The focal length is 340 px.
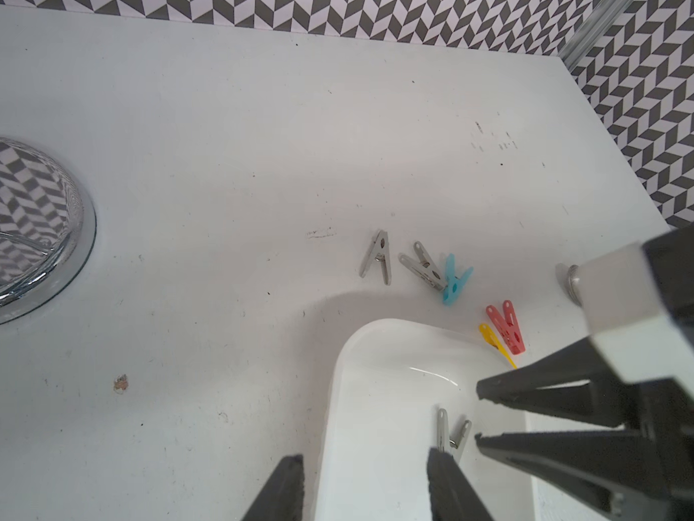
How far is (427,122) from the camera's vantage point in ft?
1.62

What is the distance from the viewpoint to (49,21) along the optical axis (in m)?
0.37

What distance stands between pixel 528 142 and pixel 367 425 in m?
0.49

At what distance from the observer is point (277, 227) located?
34.5 centimetres

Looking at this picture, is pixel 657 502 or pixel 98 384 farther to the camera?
pixel 98 384

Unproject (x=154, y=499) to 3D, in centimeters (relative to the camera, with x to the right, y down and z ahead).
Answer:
(-13.3, 15.5, 22.9)

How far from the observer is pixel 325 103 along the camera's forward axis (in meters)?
0.45

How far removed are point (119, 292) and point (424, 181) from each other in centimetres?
35.2

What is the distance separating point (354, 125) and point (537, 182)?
293 mm

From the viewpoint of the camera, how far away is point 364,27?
51.8cm

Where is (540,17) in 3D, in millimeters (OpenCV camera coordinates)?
(350, -411, 619)

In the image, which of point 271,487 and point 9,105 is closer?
point 271,487

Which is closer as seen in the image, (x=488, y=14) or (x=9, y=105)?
(x=9, y=105)

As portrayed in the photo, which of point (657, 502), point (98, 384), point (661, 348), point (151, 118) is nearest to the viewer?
point (661, 348)

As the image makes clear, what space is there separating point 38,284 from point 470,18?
668 mm

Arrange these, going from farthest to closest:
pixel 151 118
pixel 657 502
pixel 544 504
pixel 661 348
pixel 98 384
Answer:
pixel 151 118, pixel 544 504, pixel 98 384, pixel 657 502, pixel 661 348

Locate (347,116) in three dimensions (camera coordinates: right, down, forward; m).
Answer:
(0.002, -0.176, 0.448)

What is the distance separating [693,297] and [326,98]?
17.00 inches

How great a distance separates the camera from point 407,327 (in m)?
0.28

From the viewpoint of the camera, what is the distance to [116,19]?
1.300ft

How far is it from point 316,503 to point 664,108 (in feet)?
2.73

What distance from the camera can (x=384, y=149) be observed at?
0.44 metres

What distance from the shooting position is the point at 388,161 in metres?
0.43
